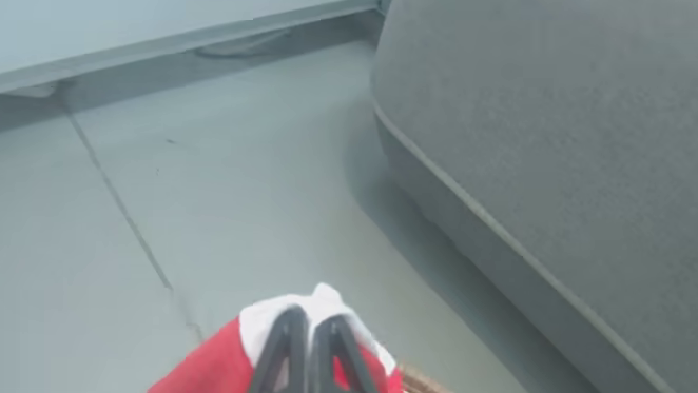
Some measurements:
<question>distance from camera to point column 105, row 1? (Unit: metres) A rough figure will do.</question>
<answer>0.53 metres</answer>
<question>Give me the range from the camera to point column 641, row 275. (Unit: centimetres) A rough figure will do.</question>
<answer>33 centimetres</answer>
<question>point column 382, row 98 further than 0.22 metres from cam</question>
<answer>yes</answer>
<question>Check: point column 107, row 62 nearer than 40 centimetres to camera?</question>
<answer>no</answer>
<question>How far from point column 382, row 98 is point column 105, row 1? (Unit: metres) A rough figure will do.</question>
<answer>0.29 metres</answer>
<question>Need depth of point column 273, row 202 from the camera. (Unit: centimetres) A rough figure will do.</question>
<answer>57 centimetres</answer>
